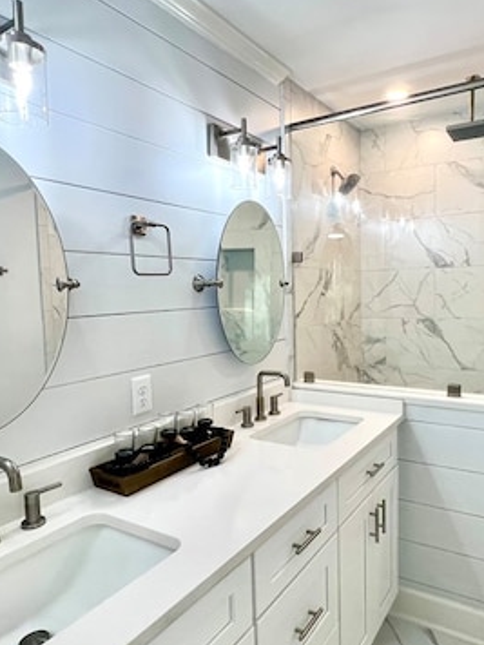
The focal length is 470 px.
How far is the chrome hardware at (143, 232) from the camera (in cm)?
144.0
